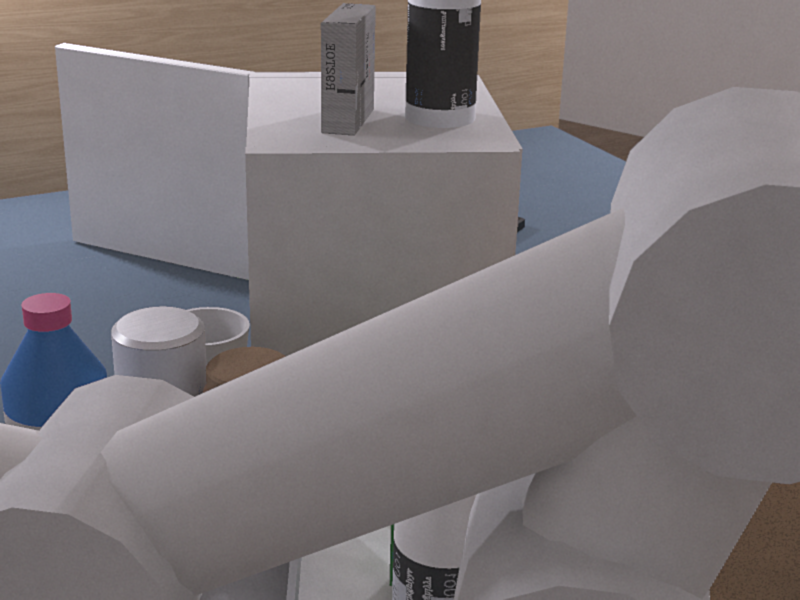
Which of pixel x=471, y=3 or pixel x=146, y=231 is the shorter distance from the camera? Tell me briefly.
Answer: Pixel x=471, y=3 is closer to the camera.
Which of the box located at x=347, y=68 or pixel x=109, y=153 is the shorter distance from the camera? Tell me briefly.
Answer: The box located at x=347, y=68 is closer to the camera.
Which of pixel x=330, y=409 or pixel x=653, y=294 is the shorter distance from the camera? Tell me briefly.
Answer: Pixel x=653, y=294 is closer to the camera.
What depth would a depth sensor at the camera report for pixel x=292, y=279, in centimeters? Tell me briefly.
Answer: Somewhere near 100.4 cm.
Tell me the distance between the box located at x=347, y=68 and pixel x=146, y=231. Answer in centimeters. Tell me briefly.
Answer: They're about 39.9 cm apart.
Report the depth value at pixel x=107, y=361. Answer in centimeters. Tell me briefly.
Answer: Around 110.1 cm.
